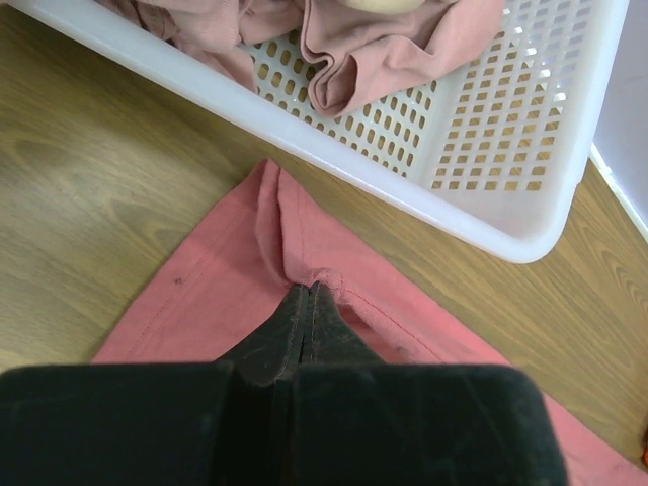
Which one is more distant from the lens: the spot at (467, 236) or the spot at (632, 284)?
The spot at (632, 284).

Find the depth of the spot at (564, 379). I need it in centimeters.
Around 41.1 cm.

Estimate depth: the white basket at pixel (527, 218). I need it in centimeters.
Around 23.2 cm.

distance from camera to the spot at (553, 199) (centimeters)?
Around 22.8 cm.

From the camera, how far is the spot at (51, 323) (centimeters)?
Around 20.4 cm.

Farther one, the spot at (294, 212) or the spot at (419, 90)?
The spot at (419, 90).

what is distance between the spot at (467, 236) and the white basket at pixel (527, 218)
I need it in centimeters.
Around 6.2 cm.

